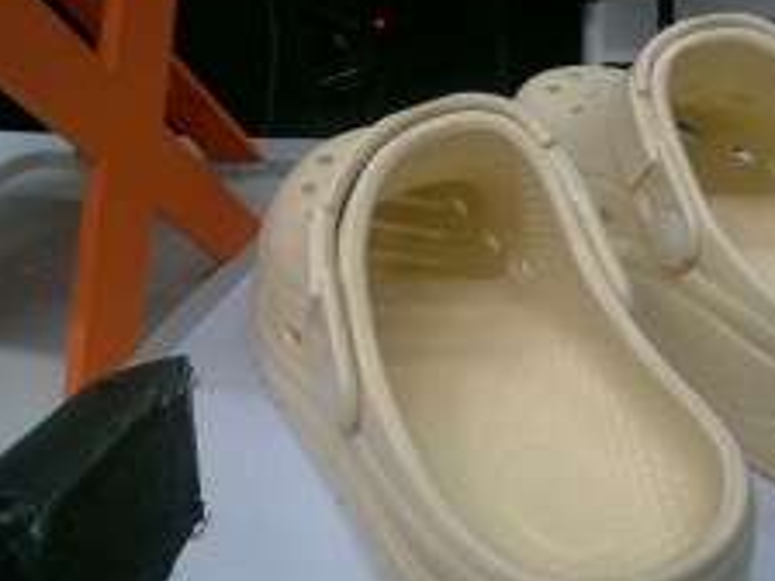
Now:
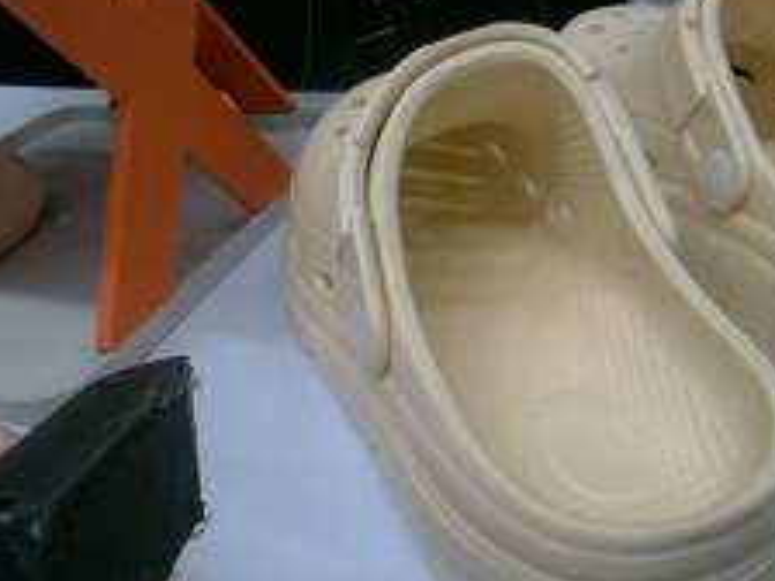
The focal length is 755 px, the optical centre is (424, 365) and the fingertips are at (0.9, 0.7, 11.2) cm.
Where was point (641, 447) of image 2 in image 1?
[602, 501]
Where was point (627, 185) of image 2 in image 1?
[584, 247]
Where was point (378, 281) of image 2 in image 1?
[348, 343]
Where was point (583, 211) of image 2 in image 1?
[543, 269]
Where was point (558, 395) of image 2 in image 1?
[522, 451]
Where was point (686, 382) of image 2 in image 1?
[643, 437]
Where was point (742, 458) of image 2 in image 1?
[696, 512]
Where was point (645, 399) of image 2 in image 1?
[604, 453]
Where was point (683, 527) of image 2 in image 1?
out of view
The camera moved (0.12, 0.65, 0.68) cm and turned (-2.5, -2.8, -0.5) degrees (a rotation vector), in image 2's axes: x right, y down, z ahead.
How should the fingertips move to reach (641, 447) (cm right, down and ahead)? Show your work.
Same point in image 1: (602, 501)
Lens distortion: small
With the camera's turn undone = (602, 501) rotated by (2.5, 2.8, 0.5) degrees = (639, 470)
Parallax in y = 470 - 447 = 23 px
Pixels from centre = 470 - 365 = 105 px
Depth = (focal length * move down - pixels from centre * move ahead) / parallax = (755 * 0.65 - 105 * 0.68) / 23 = (490.75 - 71.4) / 23 = 419.35 / 23 = 18.2 cm
Right of the camera = (x - centre x) * depth / focal length = (641 - 424) * 18.2 / 755 = 5.2 cm
Down from the camera = (y - centre y) * depth / focal length = (447 - 365) * 18.2 / 755 = 2.0 cm
From the fingertips = (right, down, depth) - fingertips = (5.2, 2.0, 18.2) - (0.9, 0.7, 11.2) = (4.3, 1.3, 7.0) cm
Would closing now pinch that exact spot? no
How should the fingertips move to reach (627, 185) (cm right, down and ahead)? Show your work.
Same point in image 1: (584, 247)
Lens distortion: small
With the camera's turn undone = (584, 247) rotated by (2.5, 2.8, 0.5) degrees = (626, 213)
Parallax in y = 213 - 185 = 28 px
Pixels from centre = 213 - 365 = -152 px
Depth = (focal length * move down - pixels from centre * move ahead) / parallax = (755 * 0.65 - (-152) * 0.68) / 28 = (490.75 - (-103.36)) / 28 = 594.11 / 28 = 21.2 cm
Right of the camera = (x - centre x) * depth / focal length = (627 - 424) * 21.2 / 755 = 5.7 cm
Down from the camera = (y - centre y) * depth / focal length = (185 - 365) * 21.2 / 755 = -5.1 cm
From the fingertips = (right, down, depth) - fingertips = (5.7, -5.1, 21.2) - (0.9, 0.7, 11.2) = (4.8, -5.8, 10.0) cm
Would closing now pinch that exact spot? no
